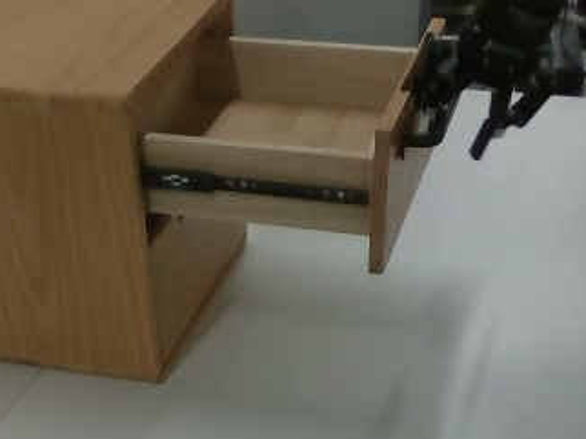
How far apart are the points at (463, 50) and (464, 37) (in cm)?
1.2
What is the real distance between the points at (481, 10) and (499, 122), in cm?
11.6
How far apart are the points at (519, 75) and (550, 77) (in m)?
0.032
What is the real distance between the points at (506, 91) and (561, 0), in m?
0.094
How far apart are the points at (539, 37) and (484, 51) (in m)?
0.053
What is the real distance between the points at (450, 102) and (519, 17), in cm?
10.6
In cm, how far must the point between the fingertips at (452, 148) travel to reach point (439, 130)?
3.3
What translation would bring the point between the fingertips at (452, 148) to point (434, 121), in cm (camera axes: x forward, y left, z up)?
-2.7, 2.4, 2.2
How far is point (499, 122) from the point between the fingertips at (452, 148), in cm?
5.4
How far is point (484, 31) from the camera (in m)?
1.036
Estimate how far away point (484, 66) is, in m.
1.059
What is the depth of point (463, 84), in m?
1.072
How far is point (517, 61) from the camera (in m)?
1.066
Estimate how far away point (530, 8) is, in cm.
100.9
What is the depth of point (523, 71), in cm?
107.3
